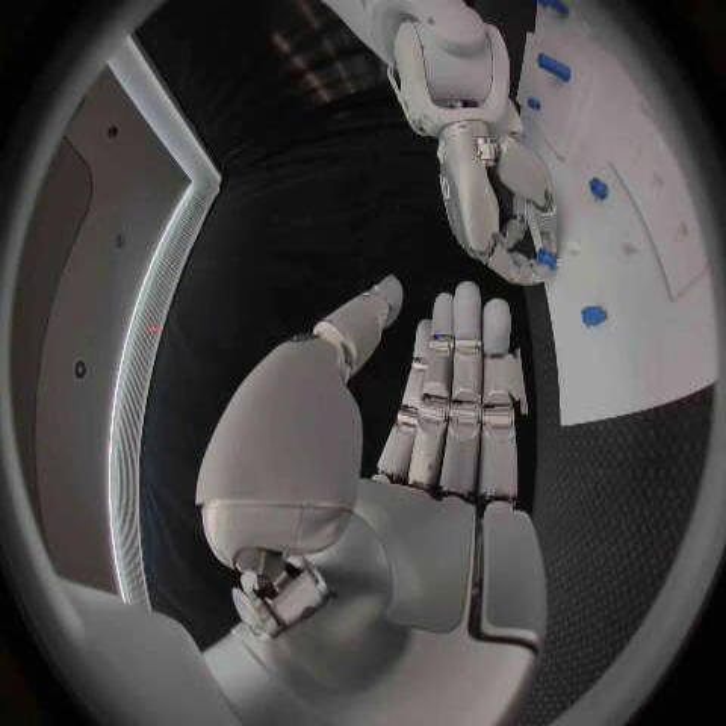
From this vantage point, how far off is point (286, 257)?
31.5 in

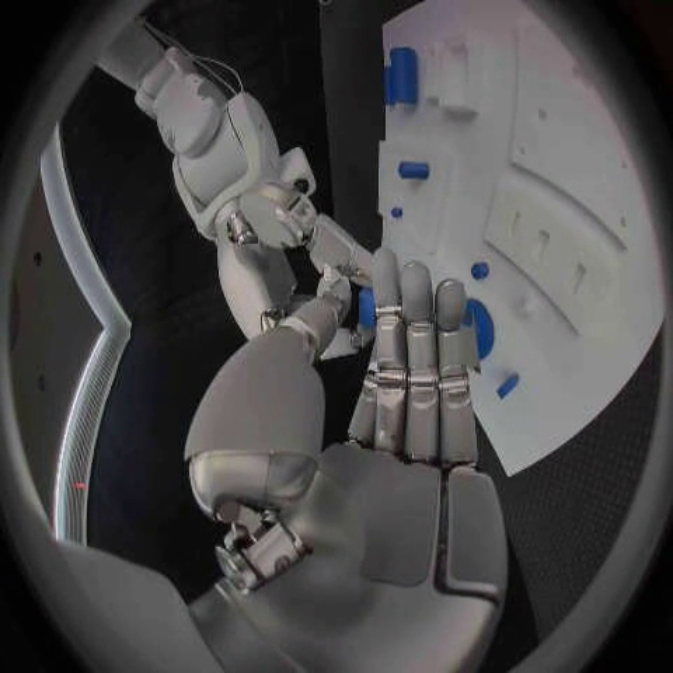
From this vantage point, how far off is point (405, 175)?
7.0 in

